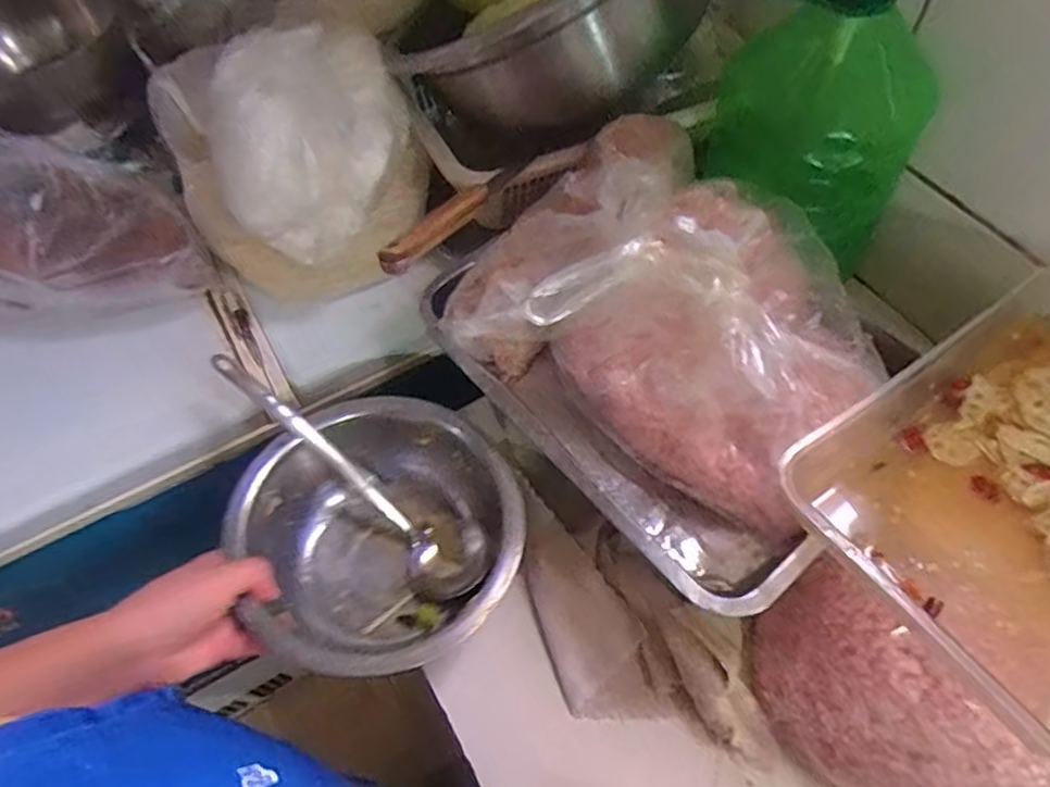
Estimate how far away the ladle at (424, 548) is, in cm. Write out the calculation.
Edge pixels: (211, 365), (483, 565)
Actual size ≈ 28.8 cm
Size in the image = √((483 - 211)² + (565 - 365)²) = 338 px
Focal length ≈ 700 px
Distance = focal length · actual size / size in the image = 700 · 28.8 / 338 = 59.6 cm
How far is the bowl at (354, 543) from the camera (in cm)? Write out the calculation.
Edge pixels: (221, 536), (526, 536)
Actual size ≈ 25.4 cm
Size in the image = 526 - 221 = 305 px
Distance = focal length · actual size / size in the image = 700 · 25.4 / 305 = 58.3 cm
